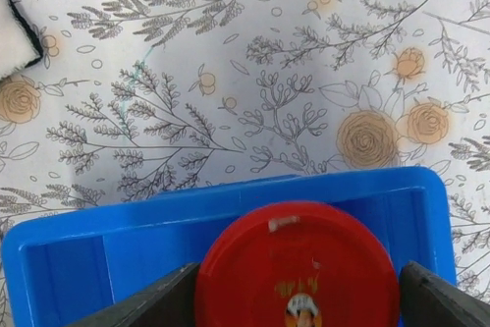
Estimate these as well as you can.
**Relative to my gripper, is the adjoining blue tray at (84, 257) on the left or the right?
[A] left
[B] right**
A

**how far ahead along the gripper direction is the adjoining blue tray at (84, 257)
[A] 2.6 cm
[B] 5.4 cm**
B

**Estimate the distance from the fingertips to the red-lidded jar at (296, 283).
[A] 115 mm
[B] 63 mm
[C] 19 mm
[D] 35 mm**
C

